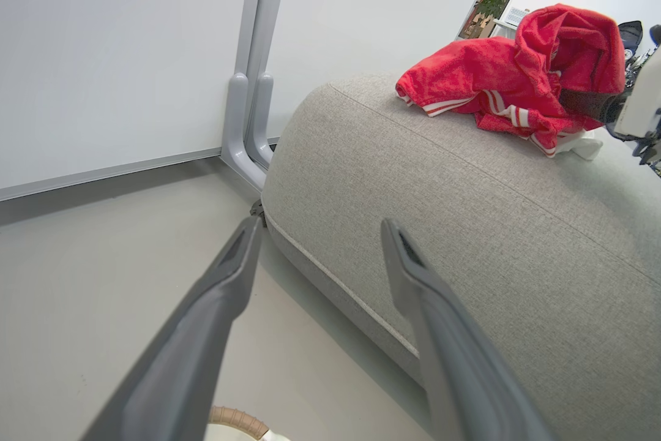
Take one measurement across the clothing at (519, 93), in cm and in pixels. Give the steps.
Actual size ≈ 12.2 cm
Edges: (498, 36), (541, 150)
Apparent size = sqrt((541 - 498)^2 + (150 - 36)^2) = 122 px
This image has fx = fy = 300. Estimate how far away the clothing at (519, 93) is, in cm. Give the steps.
Distance = focal length * actual size / apparent size = 300 * 12.2 / 122 = 30.0 cm
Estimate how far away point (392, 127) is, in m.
0.325
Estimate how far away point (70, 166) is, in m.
0.444
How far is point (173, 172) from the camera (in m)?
0.644
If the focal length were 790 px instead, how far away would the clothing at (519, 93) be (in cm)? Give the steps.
Distance = focal length * actual size / apparent size = 790 * 12.2 / 122 = 79.0 cm
